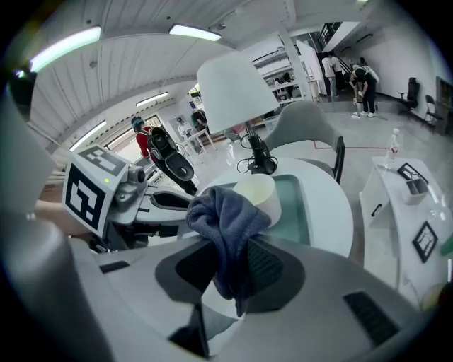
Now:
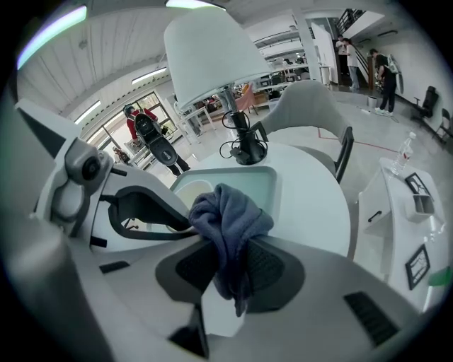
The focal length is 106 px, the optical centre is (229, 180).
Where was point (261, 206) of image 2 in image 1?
[282, 205]
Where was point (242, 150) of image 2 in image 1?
[258, 165]
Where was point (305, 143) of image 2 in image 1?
[304, 156]
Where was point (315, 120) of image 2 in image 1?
[310, 134]
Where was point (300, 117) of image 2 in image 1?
[297, 133]
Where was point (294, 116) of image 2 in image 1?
[292, 133]
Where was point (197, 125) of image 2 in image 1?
[198, 146]
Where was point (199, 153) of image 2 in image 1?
[203, 172]
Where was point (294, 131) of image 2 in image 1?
[291, 146]
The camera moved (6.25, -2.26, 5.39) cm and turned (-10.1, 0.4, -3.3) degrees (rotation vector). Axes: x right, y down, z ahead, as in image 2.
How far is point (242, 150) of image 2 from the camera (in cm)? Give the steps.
Same point in image 1: (258, 165)
Lens distortion: small
Without the rotation = (258, 165) rotated by (10.1, -0.4, 3.3) degrees = (260, 147)
Disparity in x = 260 - 242 = 18 px
Pixels from centre = 260 - 229 = 31 px
Depth = (focal length * move right - pixels from centre * move ahead) / disparity = (106 * 6.25 - 31 * 5.39) / 18 = (662.5 - 167.09) / 18 = 495.41 / 18 = 27.5 cm
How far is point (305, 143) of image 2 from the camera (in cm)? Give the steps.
Same point in image 1: (304, 156)
Lens distortion: too large to triangulate
Depth by eye ~ 121.5 cm
